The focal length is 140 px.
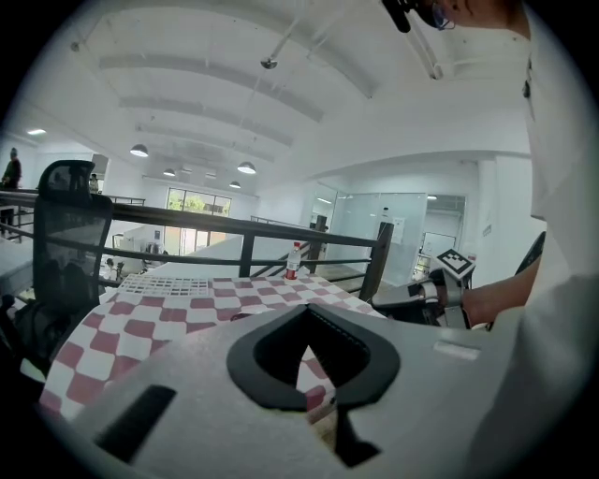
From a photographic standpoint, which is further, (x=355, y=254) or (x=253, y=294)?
(x=355, y=254)

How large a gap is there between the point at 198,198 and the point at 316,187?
493.3 centimetres

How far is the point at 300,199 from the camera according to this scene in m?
3.88

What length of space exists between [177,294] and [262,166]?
6.08 metres

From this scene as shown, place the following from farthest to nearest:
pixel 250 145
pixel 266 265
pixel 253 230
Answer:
pixel 250 145 → pixel 266 265 → pixel 253 230

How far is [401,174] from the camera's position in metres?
3.10

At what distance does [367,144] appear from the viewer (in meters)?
2.05

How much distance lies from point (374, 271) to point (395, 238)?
2.33 metres

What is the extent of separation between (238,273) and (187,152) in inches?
241.32

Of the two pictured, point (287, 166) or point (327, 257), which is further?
point (327, 257)

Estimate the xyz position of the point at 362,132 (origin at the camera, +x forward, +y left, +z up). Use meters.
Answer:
(2.114, -1.088, 1.949)

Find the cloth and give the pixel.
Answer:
(141, 314)

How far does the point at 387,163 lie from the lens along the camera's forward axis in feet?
6.38

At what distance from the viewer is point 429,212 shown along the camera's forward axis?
4837 mm

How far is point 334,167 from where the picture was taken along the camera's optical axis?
2.67 metres

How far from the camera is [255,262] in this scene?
2.816 feet

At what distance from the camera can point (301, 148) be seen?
375.8cm

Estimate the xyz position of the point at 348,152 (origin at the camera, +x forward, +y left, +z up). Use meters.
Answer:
(2.380, -0.867, 1.656)
